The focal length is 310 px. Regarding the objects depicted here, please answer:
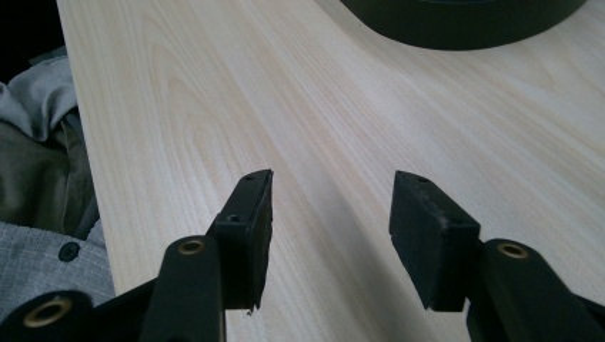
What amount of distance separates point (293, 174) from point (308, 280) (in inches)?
2.09

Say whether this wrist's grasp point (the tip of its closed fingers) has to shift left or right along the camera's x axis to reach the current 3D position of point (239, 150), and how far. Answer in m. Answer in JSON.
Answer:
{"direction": "left", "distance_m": 0.044}

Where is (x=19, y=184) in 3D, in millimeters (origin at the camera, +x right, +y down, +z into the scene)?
(-238, 12, 259)

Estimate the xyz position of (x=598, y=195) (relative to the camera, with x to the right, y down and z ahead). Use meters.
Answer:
(0.123, 0.011, 0.128)

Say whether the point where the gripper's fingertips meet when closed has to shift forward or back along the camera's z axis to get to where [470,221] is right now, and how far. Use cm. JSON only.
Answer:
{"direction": "back", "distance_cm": 4.4}

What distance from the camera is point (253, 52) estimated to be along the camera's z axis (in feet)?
0.677

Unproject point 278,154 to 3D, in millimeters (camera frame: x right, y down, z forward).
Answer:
(-13, -9, 169)

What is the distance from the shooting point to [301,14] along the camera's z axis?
0.211 metres

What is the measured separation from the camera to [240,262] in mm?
72

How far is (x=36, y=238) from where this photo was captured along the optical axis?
22.8 cm

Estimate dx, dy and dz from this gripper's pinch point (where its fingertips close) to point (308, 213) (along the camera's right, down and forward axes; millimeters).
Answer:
(-5, 14, 39)

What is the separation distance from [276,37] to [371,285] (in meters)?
0.164

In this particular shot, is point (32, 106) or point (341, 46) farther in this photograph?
point (32, 106)

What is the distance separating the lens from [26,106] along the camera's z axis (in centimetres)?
32.5

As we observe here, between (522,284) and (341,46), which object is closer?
(522,284)

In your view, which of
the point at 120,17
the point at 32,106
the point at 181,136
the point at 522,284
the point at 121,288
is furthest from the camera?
the point at 32,106

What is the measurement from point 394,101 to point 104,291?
22.2 cm

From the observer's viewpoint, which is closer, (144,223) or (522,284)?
(522,284)

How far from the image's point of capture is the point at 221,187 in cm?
16.8

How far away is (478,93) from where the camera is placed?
0.159 m

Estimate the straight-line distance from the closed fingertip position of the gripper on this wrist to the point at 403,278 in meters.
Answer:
0.055

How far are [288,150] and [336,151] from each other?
0.026m

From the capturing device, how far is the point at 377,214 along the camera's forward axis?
0.144 metres

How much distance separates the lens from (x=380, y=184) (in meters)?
0.150

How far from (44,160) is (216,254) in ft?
1.048

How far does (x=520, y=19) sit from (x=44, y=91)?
0.442m

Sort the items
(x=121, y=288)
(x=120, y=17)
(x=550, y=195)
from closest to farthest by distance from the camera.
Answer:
(x=550, y=195) → (x=121, y=288) → (x=120, y=17)
